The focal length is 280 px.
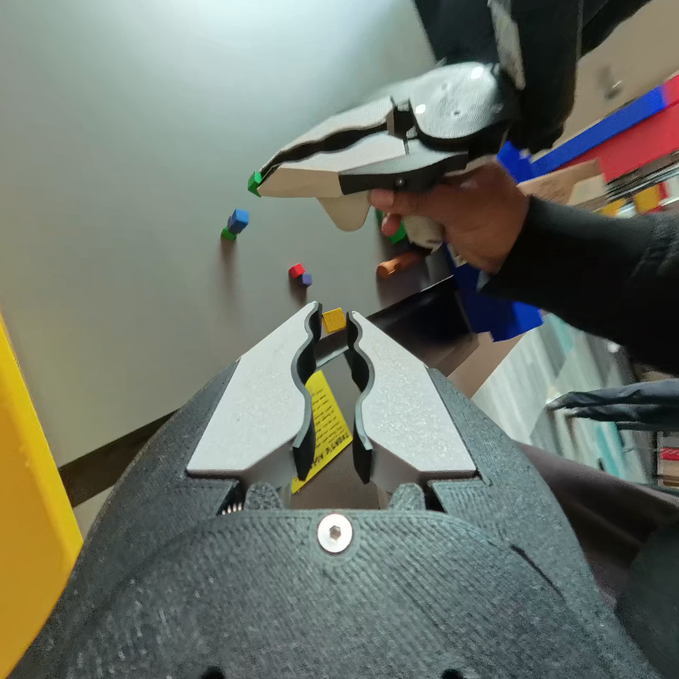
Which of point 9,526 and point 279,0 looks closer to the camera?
point 9,526

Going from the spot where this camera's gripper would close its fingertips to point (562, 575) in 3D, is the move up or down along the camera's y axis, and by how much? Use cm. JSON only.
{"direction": "down", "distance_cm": 5.5}

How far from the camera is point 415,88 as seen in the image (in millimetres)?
183

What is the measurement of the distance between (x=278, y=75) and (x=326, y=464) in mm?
421

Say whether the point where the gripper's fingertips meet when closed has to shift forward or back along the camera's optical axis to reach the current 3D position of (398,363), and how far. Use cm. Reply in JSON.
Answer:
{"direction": "back", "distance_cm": 5.6}

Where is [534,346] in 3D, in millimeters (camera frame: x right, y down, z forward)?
(1749, 59, 2559)

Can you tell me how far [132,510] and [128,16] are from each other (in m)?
0.373

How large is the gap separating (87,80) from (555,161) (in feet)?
15.463

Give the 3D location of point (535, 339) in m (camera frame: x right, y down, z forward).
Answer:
(1.793, 0.002, 2.604)

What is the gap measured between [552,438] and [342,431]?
9.572ft

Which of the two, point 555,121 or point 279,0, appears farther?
point 279,0

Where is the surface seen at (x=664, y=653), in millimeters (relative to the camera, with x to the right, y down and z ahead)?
(183, 177, 160)

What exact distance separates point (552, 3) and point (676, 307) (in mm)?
197

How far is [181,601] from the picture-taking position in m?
0.043

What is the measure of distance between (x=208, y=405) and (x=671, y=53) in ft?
6.899

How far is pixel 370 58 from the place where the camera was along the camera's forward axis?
440 mm

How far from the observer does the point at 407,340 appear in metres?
0.369

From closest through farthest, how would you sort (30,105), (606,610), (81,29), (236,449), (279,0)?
(606,610) < (236,449) < (30,105) < (81,29) < (279,0)

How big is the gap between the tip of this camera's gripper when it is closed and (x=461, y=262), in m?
0.363

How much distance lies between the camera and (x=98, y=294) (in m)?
0.189

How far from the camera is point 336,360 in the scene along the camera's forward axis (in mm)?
295

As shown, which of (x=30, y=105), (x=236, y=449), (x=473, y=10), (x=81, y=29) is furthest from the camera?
(x=473, y=10)

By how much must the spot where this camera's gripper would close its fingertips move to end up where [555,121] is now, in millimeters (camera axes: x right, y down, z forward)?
(124, -110, 10)

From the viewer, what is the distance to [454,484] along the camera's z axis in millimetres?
62

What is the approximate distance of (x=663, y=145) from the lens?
2.956 m

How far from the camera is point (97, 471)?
171 mm

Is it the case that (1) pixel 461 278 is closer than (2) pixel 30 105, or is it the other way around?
(2) pixel 30 105
